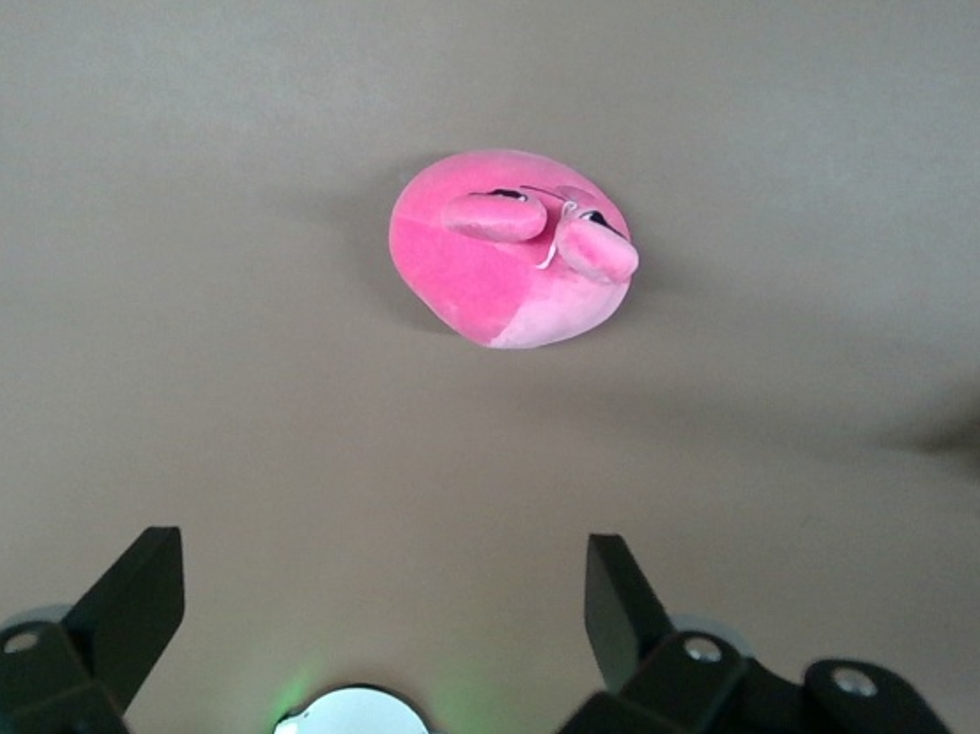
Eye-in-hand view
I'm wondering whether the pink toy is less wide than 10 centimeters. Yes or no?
No
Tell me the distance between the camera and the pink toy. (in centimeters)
Roughly 41.9 centimeters
